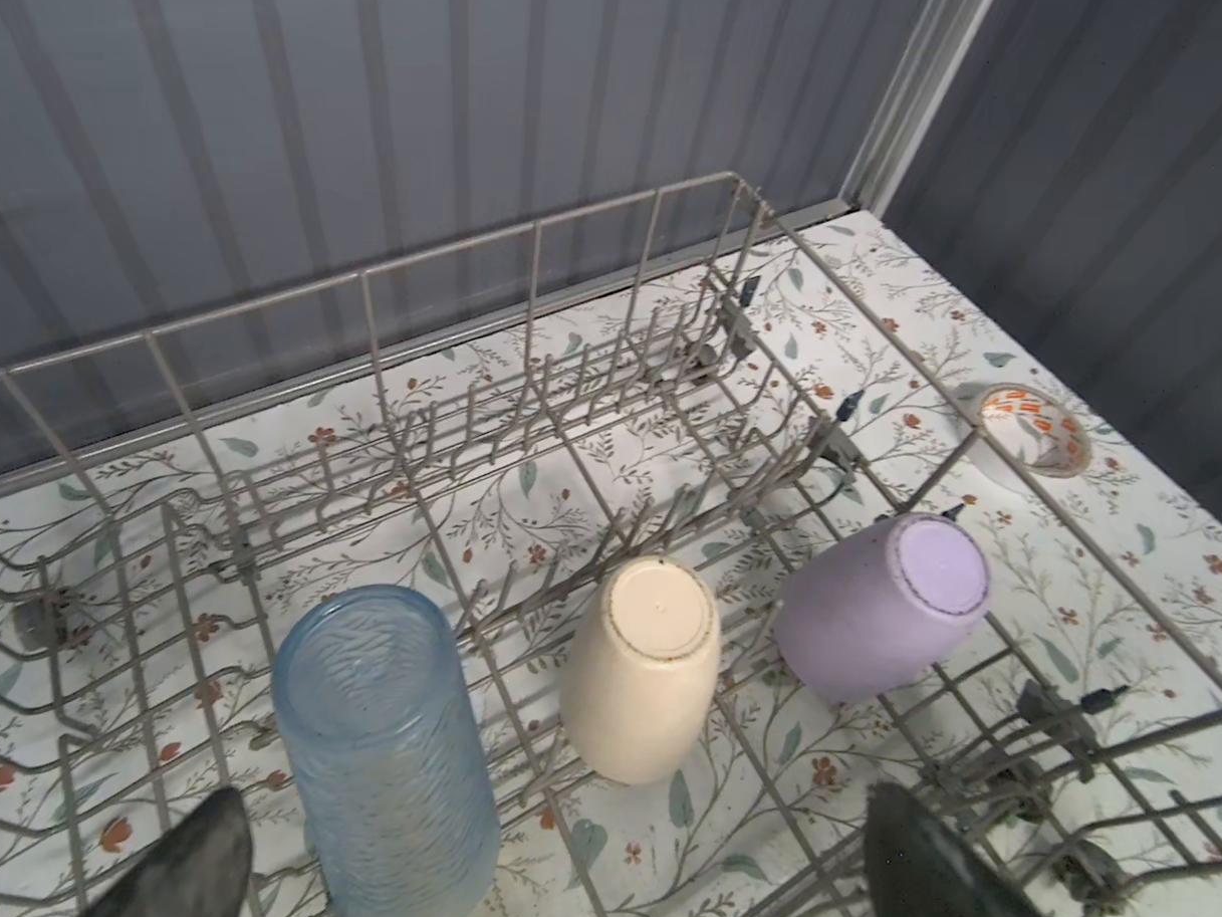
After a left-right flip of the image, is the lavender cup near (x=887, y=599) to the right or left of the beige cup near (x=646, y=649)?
Left.
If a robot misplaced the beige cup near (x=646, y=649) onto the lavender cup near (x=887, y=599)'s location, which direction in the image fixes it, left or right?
Left.
